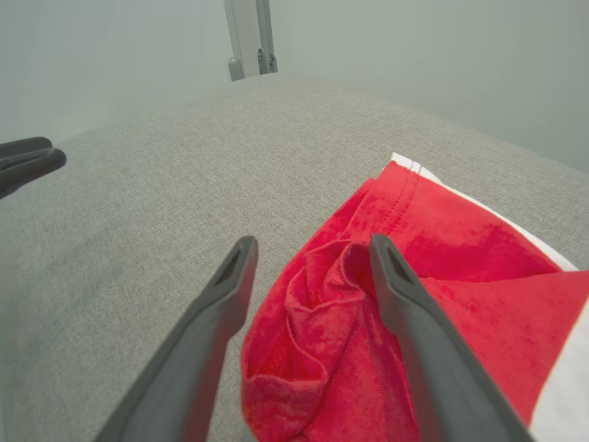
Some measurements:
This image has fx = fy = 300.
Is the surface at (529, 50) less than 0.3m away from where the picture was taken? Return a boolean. false
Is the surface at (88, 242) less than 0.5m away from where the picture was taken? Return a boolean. true
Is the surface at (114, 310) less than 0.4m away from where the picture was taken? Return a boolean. true
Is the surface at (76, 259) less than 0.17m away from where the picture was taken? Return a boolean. false
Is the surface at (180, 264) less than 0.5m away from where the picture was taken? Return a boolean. true
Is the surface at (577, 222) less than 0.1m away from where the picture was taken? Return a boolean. false
